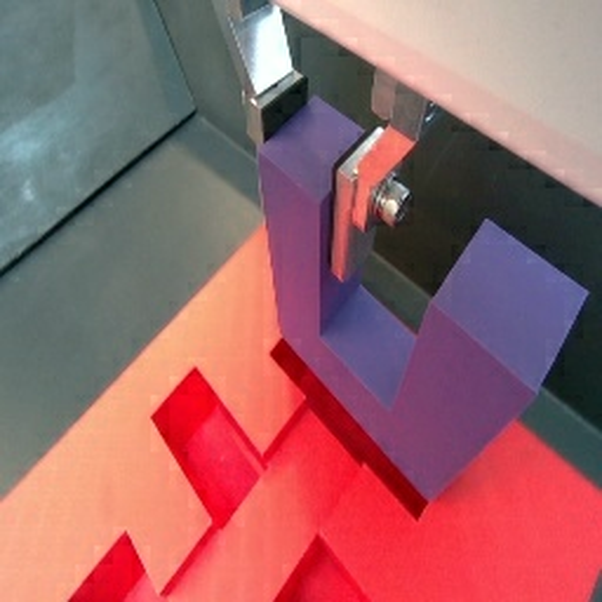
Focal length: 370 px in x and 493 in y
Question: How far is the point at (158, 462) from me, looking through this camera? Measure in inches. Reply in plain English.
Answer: I'd estimate 7.8 inches.

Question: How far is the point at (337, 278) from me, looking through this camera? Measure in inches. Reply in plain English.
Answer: I'd estimate 6.4 inches.

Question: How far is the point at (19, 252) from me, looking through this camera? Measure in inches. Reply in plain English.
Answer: I'd estimate 14.2 inches.

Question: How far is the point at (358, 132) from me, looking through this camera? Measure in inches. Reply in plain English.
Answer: I'd estimate 5.1 inches.

